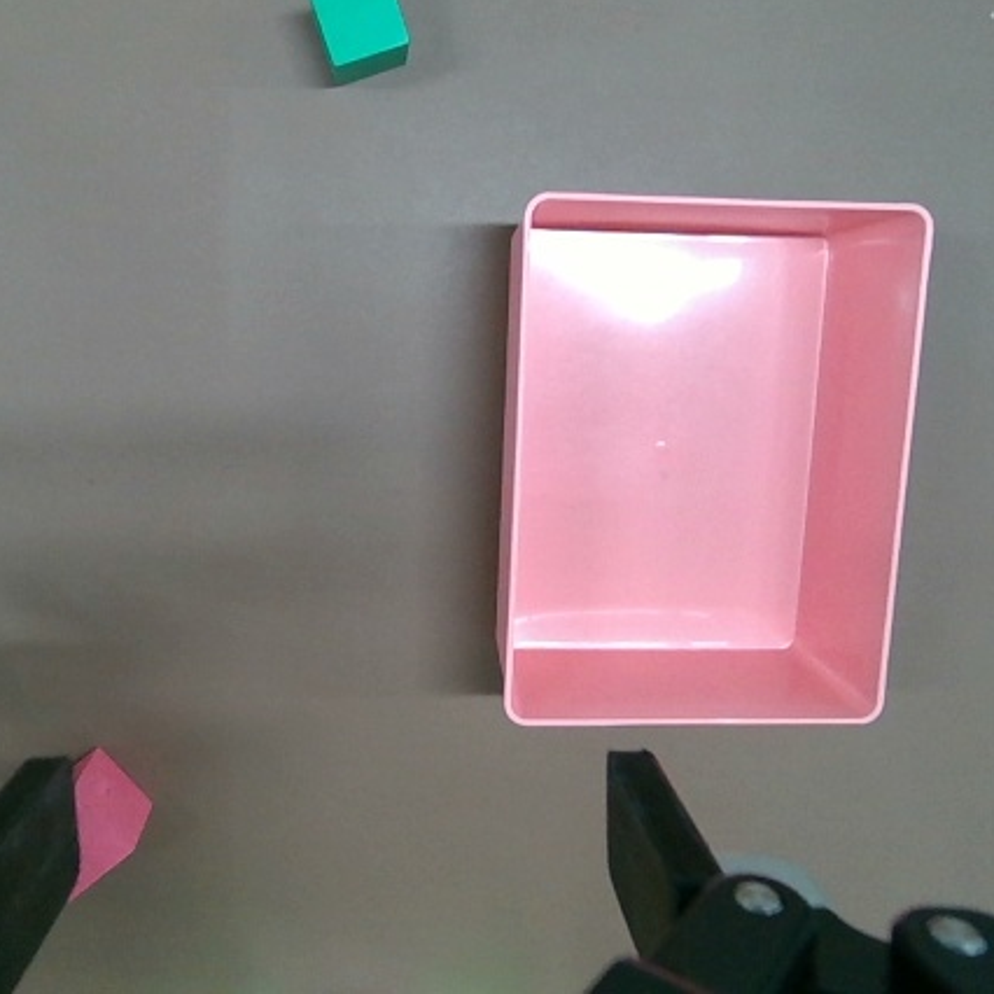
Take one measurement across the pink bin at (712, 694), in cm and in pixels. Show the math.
Physical size ≈ 32.6 cm
Opposite edges: (704, 724), (722, 201)
Size in the image = √((722 − 704)² + (724 − 201)²) = 523 px
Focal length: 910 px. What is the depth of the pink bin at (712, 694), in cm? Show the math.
Depth = focal length × physical size / size in the image = 910 × 32.6 / 523 = 56.7 cm
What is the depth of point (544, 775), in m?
0.669
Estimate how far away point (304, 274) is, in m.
0.608
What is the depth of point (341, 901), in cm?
68.0
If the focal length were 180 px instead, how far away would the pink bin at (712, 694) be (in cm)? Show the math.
Depth = focal length × physical size / size in the image = 180 × 32.6 / 523 = 11.2 cm
